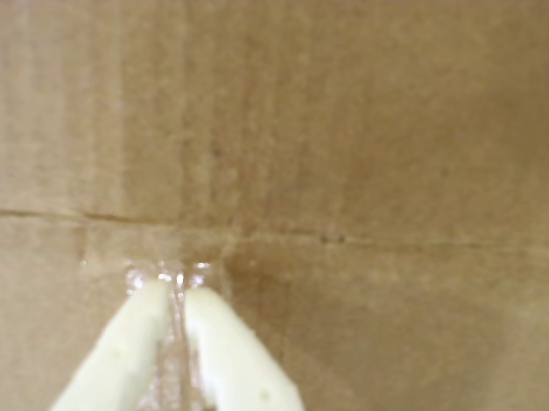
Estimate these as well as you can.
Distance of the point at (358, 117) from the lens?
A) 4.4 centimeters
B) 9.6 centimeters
B)

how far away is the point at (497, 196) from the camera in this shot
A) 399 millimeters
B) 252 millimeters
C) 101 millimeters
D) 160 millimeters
C)

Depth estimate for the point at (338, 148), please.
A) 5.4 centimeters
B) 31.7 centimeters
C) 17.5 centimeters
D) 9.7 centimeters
D)

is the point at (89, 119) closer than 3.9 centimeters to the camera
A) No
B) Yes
A)

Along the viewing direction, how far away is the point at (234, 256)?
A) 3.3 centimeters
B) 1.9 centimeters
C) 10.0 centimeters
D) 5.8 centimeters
C)

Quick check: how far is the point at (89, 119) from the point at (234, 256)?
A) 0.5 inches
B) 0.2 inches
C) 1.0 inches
C)

